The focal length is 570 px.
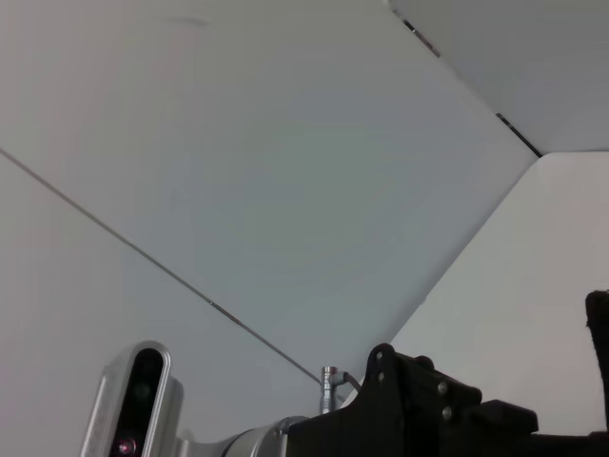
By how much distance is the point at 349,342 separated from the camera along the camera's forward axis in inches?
28.07

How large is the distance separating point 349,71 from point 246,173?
6.59 inches

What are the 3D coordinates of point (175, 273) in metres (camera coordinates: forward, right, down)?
(0.634, -0.149, 0.048)

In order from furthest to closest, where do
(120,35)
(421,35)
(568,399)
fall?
(421,35) > (120,35) > (568,399)

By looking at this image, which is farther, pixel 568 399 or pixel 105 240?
pixel 105 240

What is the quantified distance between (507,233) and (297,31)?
345mm

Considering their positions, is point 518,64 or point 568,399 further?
point 518,64

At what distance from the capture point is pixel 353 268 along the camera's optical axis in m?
0.701

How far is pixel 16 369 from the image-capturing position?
0.602 m

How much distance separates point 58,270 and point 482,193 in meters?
0.510

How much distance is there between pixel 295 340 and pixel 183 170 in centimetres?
23.9

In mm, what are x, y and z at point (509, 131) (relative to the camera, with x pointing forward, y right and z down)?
(741, 254, -126)

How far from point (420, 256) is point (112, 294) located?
1.206 ft

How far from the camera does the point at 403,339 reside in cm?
72.8

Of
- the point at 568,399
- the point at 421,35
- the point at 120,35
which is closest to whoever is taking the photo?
the point at 568,399

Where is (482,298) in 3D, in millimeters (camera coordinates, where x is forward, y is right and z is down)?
(657, 195, 78)

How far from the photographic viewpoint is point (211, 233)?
2.104ft

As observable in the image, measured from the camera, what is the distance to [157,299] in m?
0.633

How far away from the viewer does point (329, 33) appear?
0.650m

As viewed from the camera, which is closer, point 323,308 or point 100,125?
point 100,125

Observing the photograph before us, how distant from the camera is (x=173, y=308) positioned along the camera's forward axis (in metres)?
0.639

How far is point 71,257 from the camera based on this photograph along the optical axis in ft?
1.972

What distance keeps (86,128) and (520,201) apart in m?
0.518
